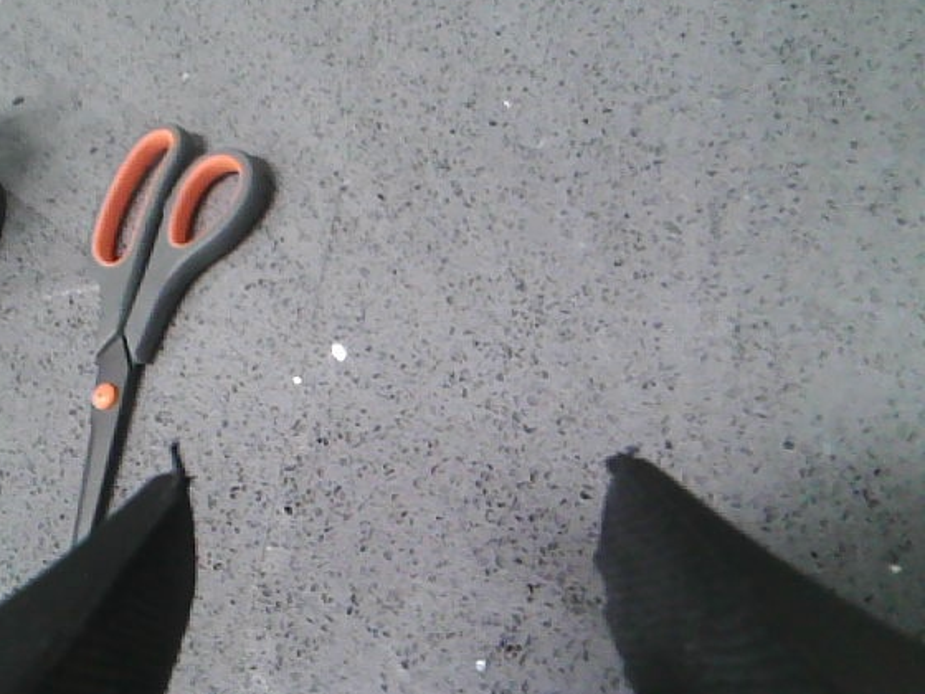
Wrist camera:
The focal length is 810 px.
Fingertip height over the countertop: 12 centimetres
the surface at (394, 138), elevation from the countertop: 0 centimetres
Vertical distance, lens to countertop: 23 centimetres
